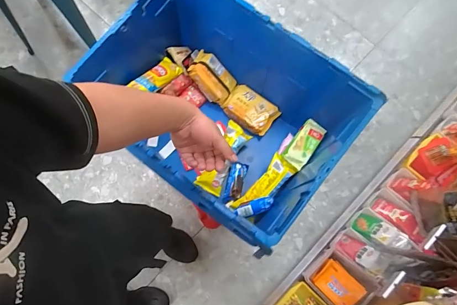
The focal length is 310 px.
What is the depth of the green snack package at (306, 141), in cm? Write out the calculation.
Opposite edges: (319, 125), (289, 164)
Physical size ≈ 13.5 cm
Apparent size = sqrt((319 - 289)^2 + (164 - 125)^2) = 49 px
Depth = focal length * physical size / apparent size = 310 * 13.5 / 49 = 85.4 cm
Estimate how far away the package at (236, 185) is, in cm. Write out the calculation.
Opposite edges: (238, 162), (227, 203)
Physical size ≈ 12.5 cm
Apparent size = sqrt((238 - 227)^2 + (203 - 162)^2) = 42 px
Depth = focal length * physical size / apparent size = 310 * 12.5 / 42 = 92.3 cm
